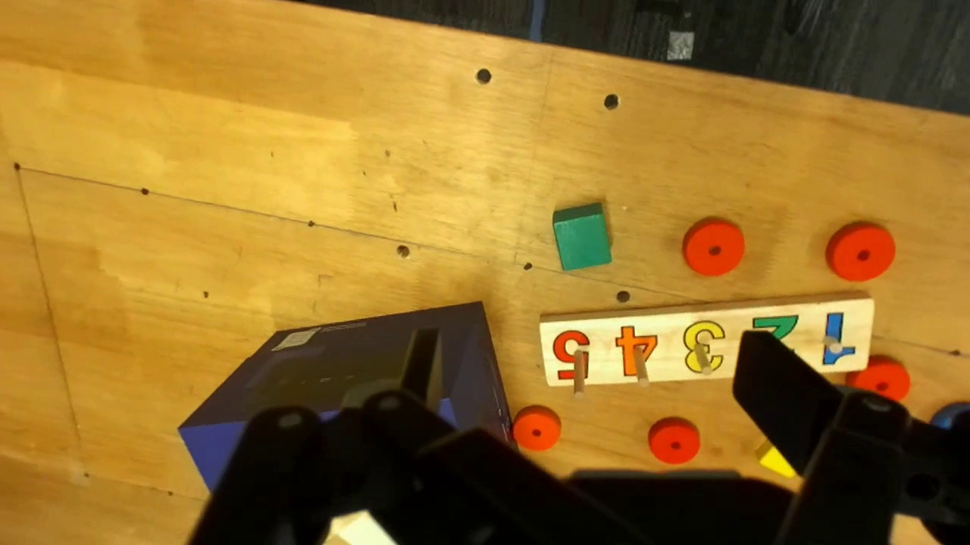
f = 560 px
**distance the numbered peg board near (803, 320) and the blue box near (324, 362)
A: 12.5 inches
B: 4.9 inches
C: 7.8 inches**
A

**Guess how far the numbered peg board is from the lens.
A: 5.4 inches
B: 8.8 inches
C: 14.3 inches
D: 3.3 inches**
C

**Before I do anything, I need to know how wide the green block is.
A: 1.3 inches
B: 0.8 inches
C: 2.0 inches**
A

